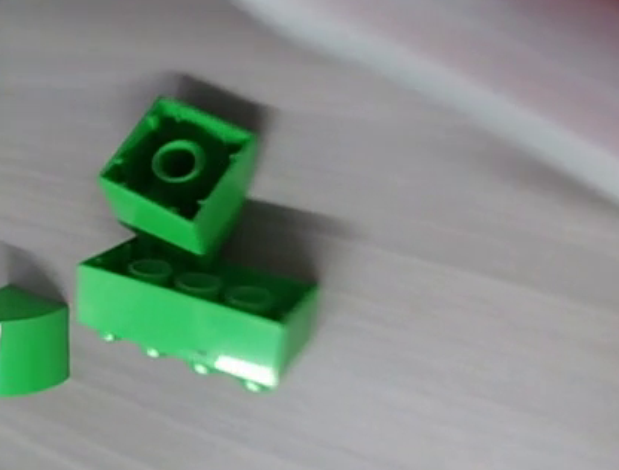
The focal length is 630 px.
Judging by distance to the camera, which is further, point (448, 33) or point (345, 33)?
point (448, 33)

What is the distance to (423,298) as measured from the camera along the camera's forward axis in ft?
0.57

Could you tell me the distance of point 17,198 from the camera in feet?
0.69

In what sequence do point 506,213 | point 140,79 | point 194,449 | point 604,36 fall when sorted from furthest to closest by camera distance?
point 194,449
point 140,79
point 506,213
point 604,36

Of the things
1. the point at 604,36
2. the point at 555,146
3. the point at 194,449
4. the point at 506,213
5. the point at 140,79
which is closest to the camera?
the point at 555,146

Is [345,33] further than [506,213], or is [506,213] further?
[506,213]

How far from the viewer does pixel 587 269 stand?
0.16 meters

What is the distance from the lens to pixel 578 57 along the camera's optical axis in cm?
14.0

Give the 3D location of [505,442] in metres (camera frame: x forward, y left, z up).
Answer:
(0.174, -0.061, -0.060)

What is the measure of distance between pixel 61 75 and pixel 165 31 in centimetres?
4.2

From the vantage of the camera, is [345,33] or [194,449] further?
[194,449]

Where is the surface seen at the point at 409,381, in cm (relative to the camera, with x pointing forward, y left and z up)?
(17.9, -3.0, -4.2)

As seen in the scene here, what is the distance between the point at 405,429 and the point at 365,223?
0.209 ft

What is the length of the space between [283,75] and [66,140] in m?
0.08

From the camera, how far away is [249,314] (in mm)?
157

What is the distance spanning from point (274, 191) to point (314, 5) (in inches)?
3.36

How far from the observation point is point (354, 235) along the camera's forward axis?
17.4cm

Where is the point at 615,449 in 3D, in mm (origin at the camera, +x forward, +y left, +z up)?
(162, -95, -60)

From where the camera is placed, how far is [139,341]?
0.17m

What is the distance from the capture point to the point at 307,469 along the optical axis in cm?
19.8

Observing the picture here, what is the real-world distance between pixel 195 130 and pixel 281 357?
0.07m

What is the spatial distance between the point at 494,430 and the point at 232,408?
0.09 m

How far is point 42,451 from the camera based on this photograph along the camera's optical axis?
240 mm
